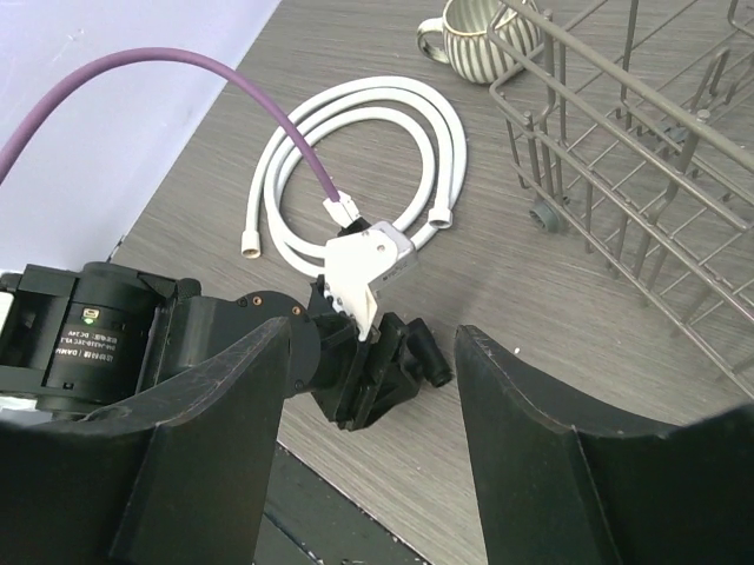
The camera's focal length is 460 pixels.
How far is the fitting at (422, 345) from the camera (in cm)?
42.1
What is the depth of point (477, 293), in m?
0.440
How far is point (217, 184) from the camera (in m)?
0.643
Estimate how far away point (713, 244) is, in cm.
37.5
